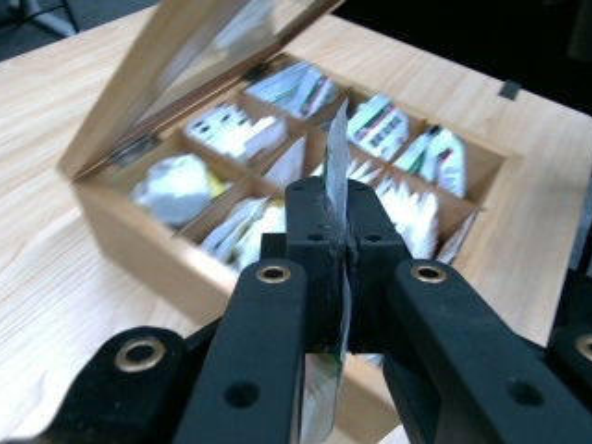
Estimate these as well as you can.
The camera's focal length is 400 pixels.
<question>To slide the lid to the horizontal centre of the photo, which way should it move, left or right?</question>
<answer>right</answer>
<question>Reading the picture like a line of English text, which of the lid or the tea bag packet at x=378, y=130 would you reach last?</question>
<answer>the tea bag packet</answer>
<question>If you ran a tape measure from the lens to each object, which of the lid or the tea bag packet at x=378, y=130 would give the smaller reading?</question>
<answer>the lid</answer>
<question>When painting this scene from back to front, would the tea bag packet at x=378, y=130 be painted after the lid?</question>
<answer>no</answer>
